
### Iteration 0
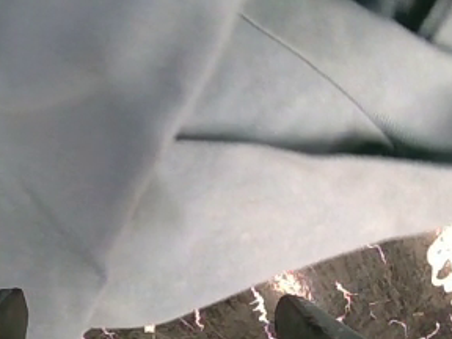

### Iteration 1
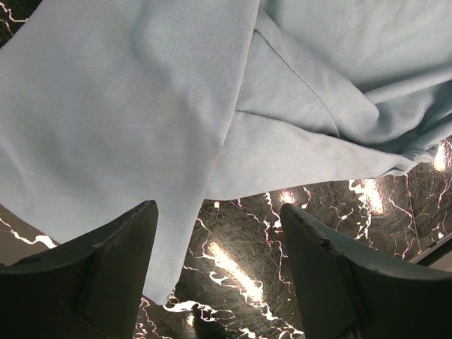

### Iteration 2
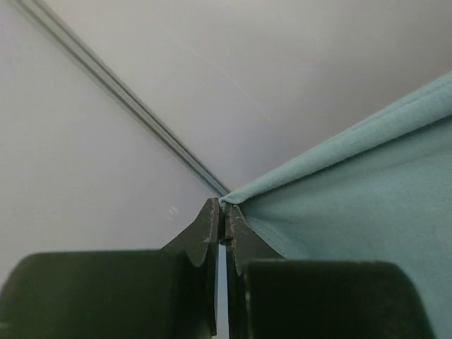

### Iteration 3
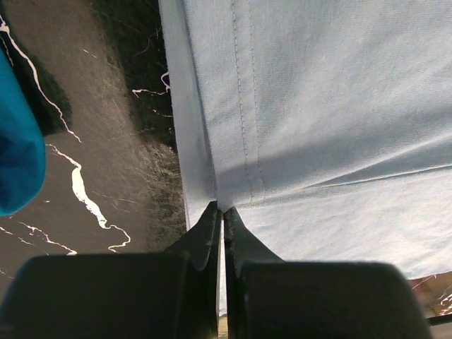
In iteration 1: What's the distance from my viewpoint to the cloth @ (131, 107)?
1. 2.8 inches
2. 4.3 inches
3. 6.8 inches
3.
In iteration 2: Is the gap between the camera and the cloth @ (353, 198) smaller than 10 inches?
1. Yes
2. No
1.
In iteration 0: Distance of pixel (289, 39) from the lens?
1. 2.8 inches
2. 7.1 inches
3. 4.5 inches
2.
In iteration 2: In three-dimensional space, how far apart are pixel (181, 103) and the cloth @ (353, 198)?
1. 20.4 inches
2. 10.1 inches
1.
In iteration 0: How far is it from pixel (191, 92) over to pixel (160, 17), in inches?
0.8 inches
